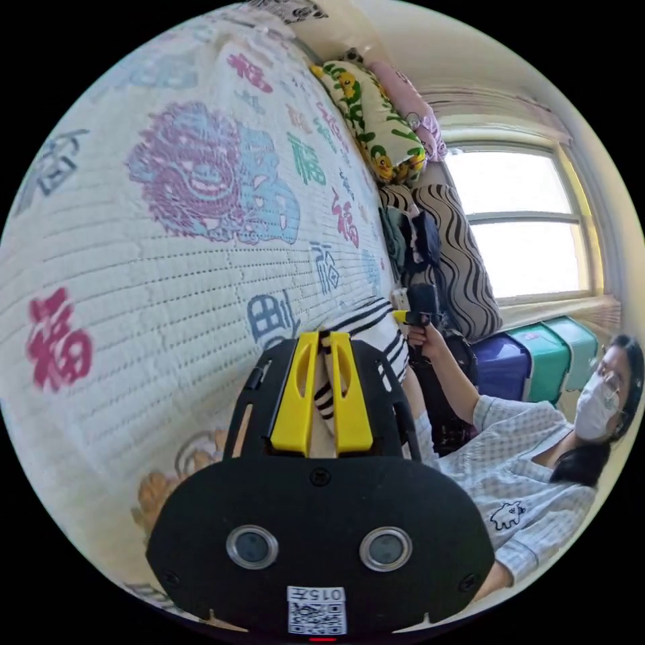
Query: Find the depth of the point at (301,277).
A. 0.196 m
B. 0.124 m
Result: A
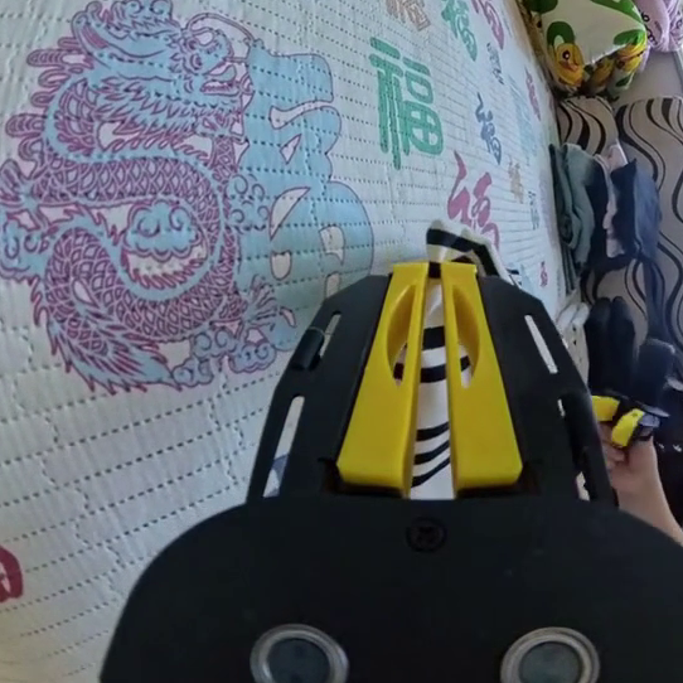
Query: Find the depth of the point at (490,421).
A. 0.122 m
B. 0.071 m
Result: B
